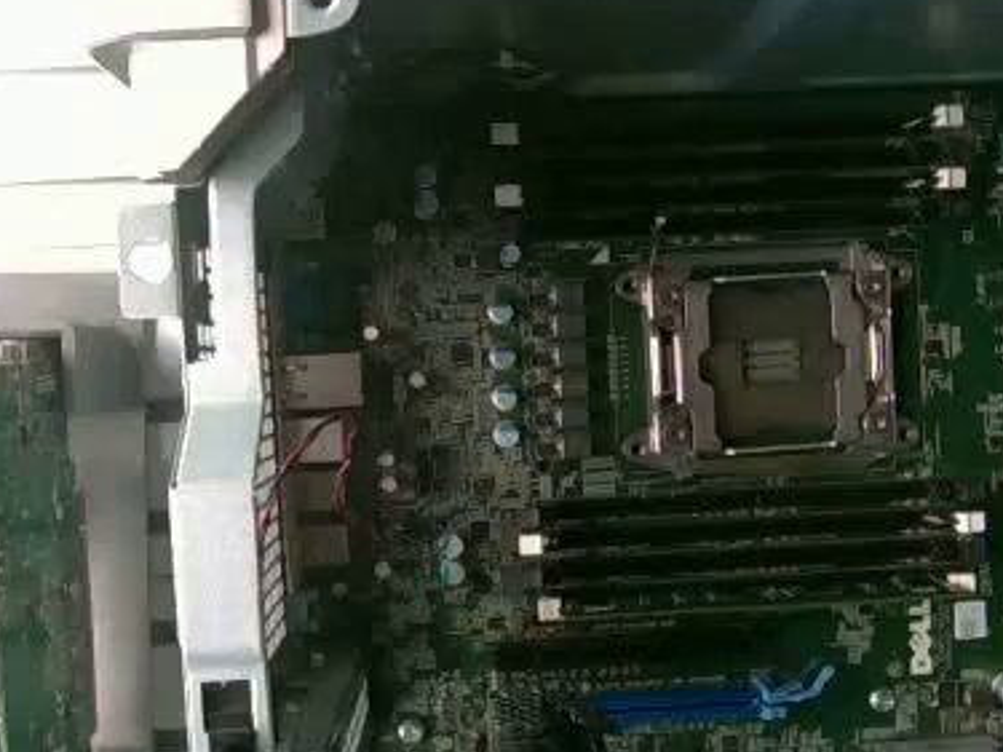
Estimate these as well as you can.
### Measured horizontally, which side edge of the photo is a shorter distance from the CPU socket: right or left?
Right.

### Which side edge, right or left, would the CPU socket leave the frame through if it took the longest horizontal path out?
Left.

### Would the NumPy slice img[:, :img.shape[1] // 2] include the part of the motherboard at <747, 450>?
No.

